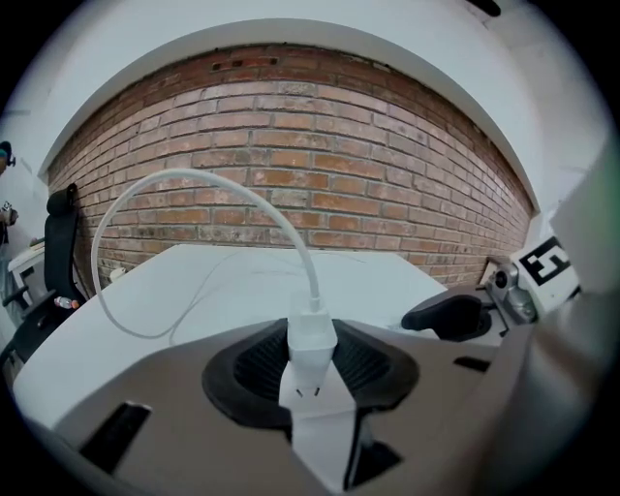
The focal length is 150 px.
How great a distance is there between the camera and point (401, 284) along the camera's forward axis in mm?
318

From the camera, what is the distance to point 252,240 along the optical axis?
1.487ft

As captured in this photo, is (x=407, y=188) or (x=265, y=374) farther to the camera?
(x=407, y=188)

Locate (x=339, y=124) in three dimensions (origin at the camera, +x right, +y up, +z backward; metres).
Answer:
(0.089, 0.375, -0.362)

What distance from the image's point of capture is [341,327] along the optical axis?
0.275 feet

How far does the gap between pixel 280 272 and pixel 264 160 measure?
1.056ft

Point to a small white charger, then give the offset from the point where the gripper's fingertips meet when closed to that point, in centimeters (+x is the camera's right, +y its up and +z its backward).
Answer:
[313, 337], offset (-0.6, -0.4, 2.6)

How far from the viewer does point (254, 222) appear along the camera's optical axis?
43.5cm

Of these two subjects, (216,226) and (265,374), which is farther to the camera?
(216,226)

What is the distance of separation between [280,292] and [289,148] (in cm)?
38.7

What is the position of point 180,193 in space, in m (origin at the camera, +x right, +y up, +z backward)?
(-0.428, 0.180, -0.374)

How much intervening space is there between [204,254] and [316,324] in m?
0.432

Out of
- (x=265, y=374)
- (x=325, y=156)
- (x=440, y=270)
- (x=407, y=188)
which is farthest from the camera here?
(x=440, y=270)

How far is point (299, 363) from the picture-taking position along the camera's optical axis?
0.083 m

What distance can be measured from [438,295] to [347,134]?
18.54 inches

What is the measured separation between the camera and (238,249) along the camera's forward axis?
1.427ft

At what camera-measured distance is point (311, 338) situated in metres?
0.084

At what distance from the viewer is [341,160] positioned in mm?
400
